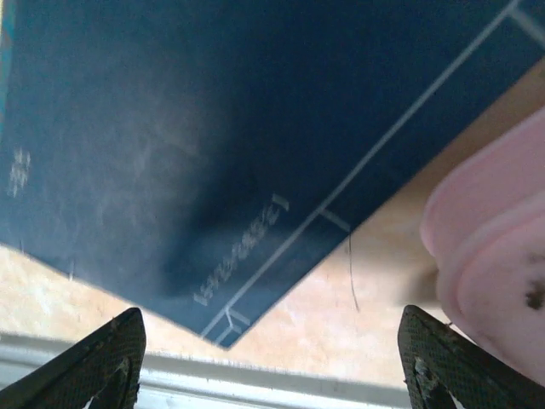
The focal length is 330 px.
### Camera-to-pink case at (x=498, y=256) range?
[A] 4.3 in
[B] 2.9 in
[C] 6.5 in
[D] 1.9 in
[B]

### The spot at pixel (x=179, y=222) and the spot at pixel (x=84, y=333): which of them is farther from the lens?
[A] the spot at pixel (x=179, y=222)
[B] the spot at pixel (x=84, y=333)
[B]

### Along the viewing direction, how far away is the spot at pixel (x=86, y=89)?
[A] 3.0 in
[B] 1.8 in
[A]

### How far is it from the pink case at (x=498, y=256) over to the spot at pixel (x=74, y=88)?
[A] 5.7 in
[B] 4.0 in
[B]

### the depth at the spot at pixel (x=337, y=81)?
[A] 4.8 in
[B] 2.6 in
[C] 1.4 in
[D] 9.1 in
[B]

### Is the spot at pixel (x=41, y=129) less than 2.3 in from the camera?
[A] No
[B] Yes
[A]

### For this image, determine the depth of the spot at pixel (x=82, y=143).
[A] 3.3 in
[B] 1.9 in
[A]

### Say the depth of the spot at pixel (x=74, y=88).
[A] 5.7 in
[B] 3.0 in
[B]

